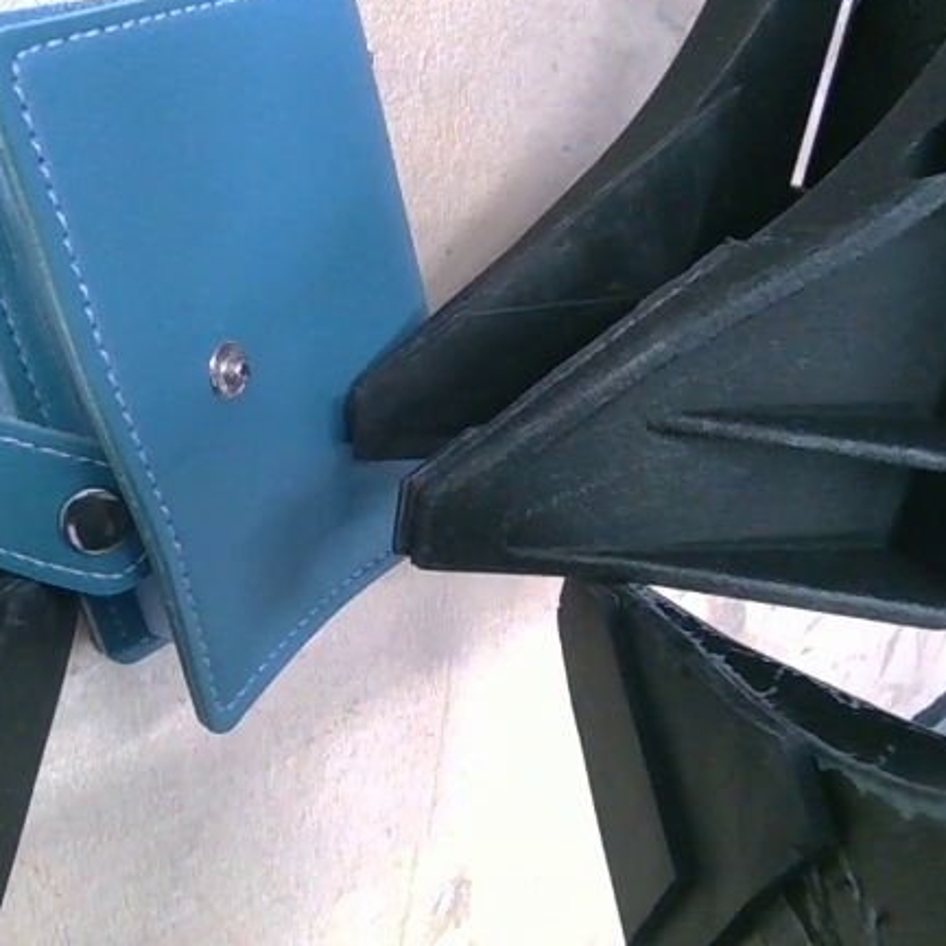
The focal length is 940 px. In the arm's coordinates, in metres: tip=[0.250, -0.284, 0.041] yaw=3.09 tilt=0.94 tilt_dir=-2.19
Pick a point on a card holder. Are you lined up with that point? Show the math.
Card holder: at (154, 132)
Going straight down, the gripper lands at: (288, 574)
Error right in the image ≈ -0.028 m
Error up in the image ≈ 0.066 m
Image right, in the arm's axes = (cos(yaw), sin(yaw)) = (cos(3.09), sin(3.09)) = (-0.999, 0.052)
Image up, in the arm's axes = (-sin(yaw), cos(yaw)) = (-0.052, -0.999)
Move = error right · image right + error up · image up = -0.028 · (-0.999, 0.052) + 0.066 · (-0.052, -0.999) = (0.025, -0.067) m
Goal = tip + move = (0.250, -0.284) + (0.025, -0.067) = (0.275, -0.351) m
Length of the move = √(0.025² + (-0.067)²) = 0.072 m
Lined up (within 0.02 m)? 0.072 ≥ 0.02, so no
